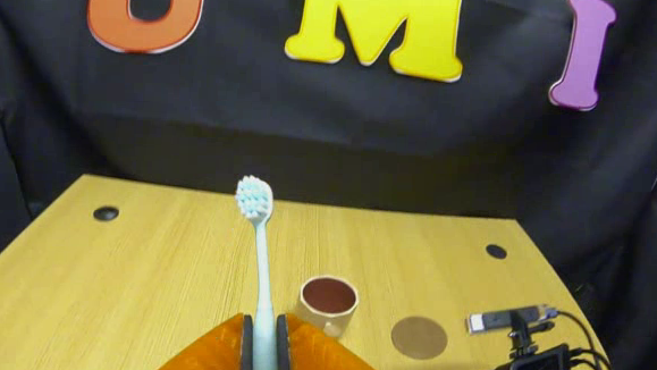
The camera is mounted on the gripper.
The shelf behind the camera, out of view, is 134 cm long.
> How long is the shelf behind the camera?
The shelf behind the camera is 134 cm long.
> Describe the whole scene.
A light wooden table stands in front of a black cloth with large colourful letters on it. A gripper with orange parts is in the foreground, and a cup and a flat brown disc are on the table. Some small electronics with black cables are at the lower right.
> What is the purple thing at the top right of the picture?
A letter I
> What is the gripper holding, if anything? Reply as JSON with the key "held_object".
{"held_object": "toothbrush"}
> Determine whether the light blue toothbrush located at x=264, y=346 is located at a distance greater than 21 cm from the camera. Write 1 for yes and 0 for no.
0
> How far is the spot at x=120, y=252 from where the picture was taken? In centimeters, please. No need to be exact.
The depth is 54 cm.
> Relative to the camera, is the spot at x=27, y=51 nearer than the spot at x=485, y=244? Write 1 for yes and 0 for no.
1
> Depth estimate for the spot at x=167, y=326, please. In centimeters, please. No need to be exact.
Its depth is about 43 cm.
